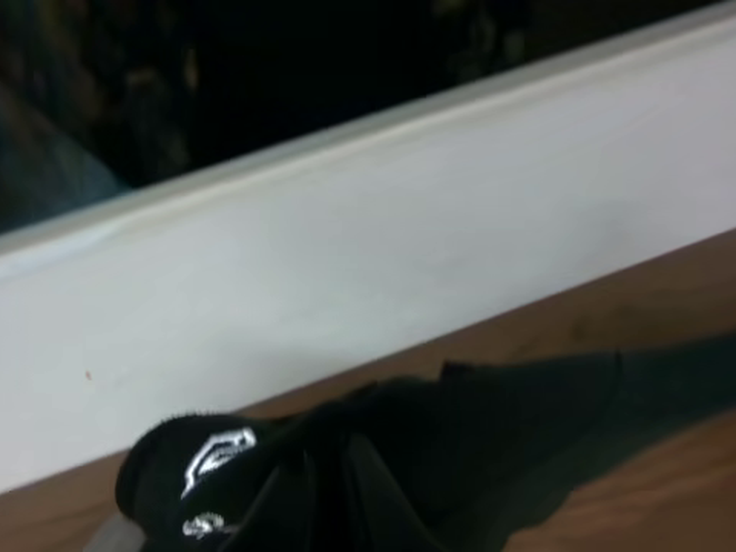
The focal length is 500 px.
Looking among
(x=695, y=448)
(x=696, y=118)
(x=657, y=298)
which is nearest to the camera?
(x=695, y=448)

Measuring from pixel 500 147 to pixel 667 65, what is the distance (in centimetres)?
24.8

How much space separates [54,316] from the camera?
596 mm

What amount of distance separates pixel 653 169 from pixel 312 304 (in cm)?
56.4

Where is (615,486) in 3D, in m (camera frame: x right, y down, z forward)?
(0.296, 0.253, 0.616)

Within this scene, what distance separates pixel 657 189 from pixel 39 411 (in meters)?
0.997

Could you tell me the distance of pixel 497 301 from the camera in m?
0.855

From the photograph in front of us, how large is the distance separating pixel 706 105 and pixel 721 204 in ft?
0.751

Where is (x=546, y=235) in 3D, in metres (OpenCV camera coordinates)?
(0.277, -0.064, 0.800)

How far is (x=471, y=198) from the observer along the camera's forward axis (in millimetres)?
708

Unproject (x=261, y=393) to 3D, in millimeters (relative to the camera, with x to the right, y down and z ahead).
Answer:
(-174, 190, 797)

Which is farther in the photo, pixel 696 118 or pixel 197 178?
pixel 696 118

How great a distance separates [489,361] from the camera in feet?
2.598

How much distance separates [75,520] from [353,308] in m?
0.507

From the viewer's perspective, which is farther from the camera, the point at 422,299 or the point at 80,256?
the point at 422,299

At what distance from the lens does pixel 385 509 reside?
0.064m

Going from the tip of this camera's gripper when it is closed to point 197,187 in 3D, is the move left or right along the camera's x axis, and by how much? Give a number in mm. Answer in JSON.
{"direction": "left", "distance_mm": 195}

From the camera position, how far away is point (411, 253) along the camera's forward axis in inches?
28.73

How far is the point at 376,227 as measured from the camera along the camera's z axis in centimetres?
68.2

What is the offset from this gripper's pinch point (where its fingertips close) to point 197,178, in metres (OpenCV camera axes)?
(-0.199, -0.151, 0.492)

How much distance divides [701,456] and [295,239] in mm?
566

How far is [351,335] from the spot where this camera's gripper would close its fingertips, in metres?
0.694

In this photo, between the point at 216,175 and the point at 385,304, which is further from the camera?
the point at 385,304

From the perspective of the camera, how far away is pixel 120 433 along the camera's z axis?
0.748m

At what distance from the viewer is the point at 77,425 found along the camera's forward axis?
71.2 cm

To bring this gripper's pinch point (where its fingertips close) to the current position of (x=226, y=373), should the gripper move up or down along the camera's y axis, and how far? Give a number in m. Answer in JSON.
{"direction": "down", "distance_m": 0.115}

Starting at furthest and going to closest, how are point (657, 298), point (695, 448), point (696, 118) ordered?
point (657, 298) → point (696, 118) → point (695, 448)
